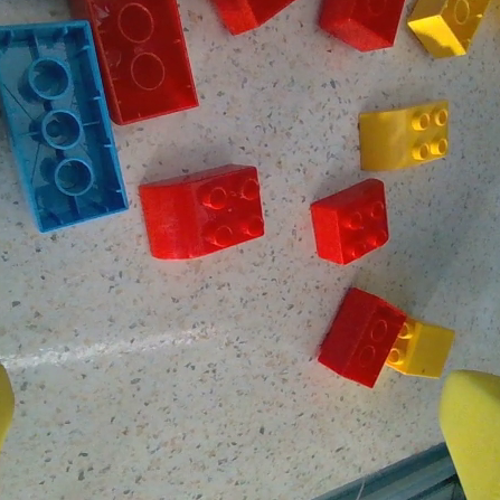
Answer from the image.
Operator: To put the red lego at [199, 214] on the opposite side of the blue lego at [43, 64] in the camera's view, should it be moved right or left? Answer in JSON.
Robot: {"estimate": "left"}
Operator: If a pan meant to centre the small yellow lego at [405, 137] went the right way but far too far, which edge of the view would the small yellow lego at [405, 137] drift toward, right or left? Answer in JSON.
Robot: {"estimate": "left"}
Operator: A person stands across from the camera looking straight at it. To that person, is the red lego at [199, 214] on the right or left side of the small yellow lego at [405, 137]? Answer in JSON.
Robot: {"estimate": "right"}
